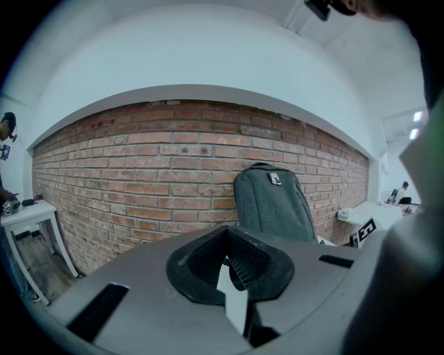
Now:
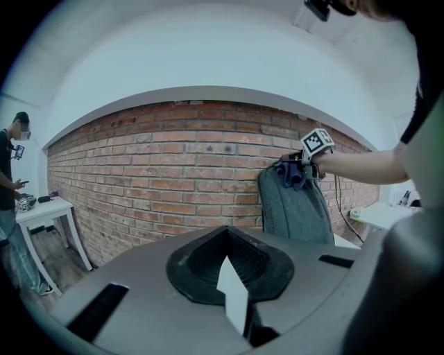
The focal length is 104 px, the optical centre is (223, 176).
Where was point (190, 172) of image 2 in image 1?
[164, 175]
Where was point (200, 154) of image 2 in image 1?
[174, 157]
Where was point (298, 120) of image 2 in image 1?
[281, 120]
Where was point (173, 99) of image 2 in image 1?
[150, 99]
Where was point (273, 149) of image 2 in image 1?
[253, 150]
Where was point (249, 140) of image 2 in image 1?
[227, 141]
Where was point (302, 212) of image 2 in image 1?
[280, 219]
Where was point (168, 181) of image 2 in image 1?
[142, 185]
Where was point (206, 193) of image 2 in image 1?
[181, 198]
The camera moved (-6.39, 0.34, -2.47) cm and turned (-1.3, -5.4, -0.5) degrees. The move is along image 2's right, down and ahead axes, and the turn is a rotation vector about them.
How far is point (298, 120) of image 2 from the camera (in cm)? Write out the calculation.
In image 1: (281, 120)
Lens distortion: too large to triangulate
Estimated depth ≈ 48.9 cm
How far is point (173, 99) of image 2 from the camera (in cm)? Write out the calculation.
In image 1: (150, 99)
Lens distortion: too large to triangulate
Estimated depth ≈ 39.7 cm
